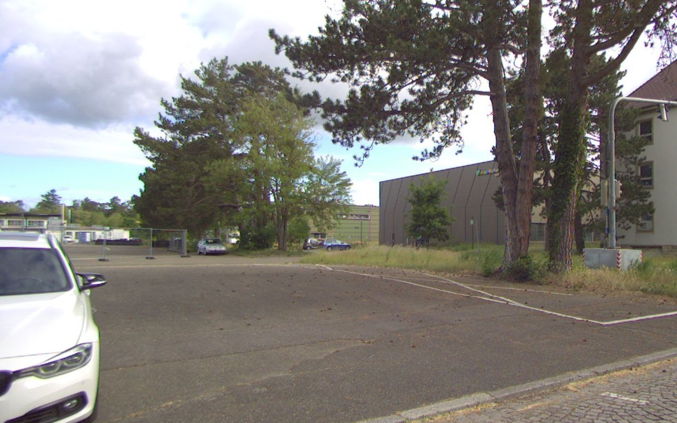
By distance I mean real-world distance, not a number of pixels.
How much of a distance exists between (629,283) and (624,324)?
490 centimetres

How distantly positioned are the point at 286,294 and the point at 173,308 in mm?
2441

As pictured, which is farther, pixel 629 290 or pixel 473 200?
pixel 473 200

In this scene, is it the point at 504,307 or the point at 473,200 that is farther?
the point at 473,200

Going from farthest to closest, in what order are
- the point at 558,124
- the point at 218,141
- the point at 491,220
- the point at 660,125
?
the point at 491,220 → the point at 218,141 → the point at 660,125 → the point at 558,124

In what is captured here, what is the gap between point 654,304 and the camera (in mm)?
9411

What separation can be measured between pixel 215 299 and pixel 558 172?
10841 mm

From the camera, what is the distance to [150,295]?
410 inches

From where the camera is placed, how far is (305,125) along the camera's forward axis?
40.8 m

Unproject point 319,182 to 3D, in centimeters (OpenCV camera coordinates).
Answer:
(-157, -233, 4119)

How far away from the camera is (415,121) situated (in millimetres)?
12850

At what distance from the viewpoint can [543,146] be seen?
4121 centimetres

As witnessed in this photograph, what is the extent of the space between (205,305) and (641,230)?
39976 millimetres

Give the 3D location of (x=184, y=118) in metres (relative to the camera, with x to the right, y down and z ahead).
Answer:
(-14.02, -8.21, 46.55)

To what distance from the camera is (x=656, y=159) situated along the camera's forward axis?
37.2m

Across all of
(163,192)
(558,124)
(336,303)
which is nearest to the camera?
(336,303)

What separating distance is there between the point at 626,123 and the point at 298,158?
26994mm

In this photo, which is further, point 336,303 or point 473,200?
point 473,200

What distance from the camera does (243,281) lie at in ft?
41.5

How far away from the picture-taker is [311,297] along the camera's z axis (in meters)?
10.3

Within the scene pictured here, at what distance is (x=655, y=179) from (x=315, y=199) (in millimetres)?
28591

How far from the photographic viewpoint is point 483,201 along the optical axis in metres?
55.4

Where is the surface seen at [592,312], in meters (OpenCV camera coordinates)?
(4.81, 1.85, 8.71)
